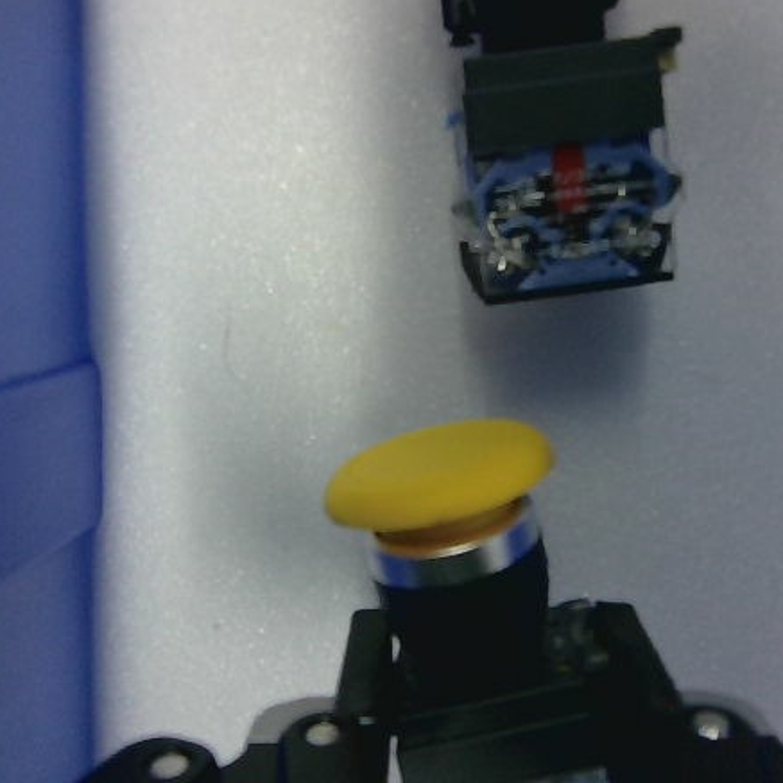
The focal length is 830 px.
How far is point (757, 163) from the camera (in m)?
0.165
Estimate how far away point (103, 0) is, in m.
0.157
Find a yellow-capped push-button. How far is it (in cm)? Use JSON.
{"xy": [445, 473], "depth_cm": 14.0}
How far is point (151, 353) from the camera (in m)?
0.166
